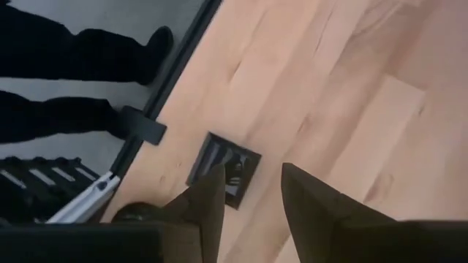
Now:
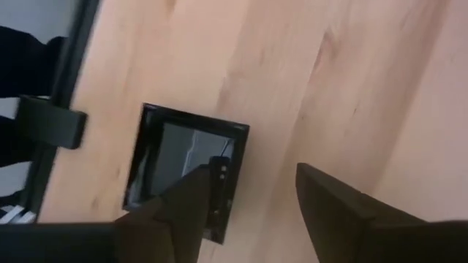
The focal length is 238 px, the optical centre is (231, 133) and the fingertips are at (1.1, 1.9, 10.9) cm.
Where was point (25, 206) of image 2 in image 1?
[114, 172]
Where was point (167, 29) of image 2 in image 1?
[225, 90]
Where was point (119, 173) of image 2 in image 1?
[180, 165]
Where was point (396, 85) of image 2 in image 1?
[333, 147]
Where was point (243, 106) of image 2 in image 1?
[258, 143]
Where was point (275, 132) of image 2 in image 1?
[272, 159]
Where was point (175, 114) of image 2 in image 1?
[222, 140]
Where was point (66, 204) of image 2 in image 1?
[142, 176]
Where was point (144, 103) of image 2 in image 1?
[209, 131]
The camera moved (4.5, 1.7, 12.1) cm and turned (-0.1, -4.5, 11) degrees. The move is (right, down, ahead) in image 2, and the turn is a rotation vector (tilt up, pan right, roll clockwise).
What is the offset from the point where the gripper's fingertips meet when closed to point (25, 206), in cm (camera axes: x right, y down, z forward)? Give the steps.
Match in image 1: (114, 172)
Lens distortion: small
With the camera's turn undone = (114, 172) rotated by (0.1, 4.5, -11) degrees = (145, 189)
Parallax in x = 145 - 25 = 120 px
Pixels from centre = 145 - 231 = -86 px
Depth = (focal length * move right - pixels from centre * move ahead) / parallax = (238 * 4.5 - (-86) * 12.1) / 120 = (1071 - (-1040.6)) / 120 = 2111.6 / 120 = 17.6 cm
Right of the camera ≈ -15.4 cm
Down from the camera ≈ 5.5 cm
From the fingertips = (right, down, depth) - fingertips = (-15.4, 5.5, 17.6) - (1.1, 1.9, 10.9) = (-16.5, 3.6, 6.7) cm
Between the fingers? no
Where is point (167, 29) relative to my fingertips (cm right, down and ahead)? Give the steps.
Match in image 1: (225, 90)
Lens distortion: small
With the camera's turn undone = (225, 90) rotated by (0.1, 4.5, -11) degrees = (235, 90)
Parallax in x = 235 - 167 = 68 px
Pixels from centre = 235 - 231 = 4 px
Depth = (focal length * move right - pixels from centre * move ahead) / parallax = (238 * 4.5 - 4 * 12.1) / 68 = (1071 - 48.4) / 68 = 1022.6 / 68 = 15.0 cm
Right of the camera = (x - centre x) * depth / focal length = (167 - 231) * 15.0 / 238 = -4.0 cm
Down from the camera = (y - centre y) * depth / focal length = (29 - 133) * 15.0 / 238 = -6.6 cm
From the fingertips = (right, down, depth) - fingertips = (-4.0, -6.6, 15.0) - (1.1, 1.9, 10.9) = (-5.1, -8.5, 4.1) cm
Between the fingers? no
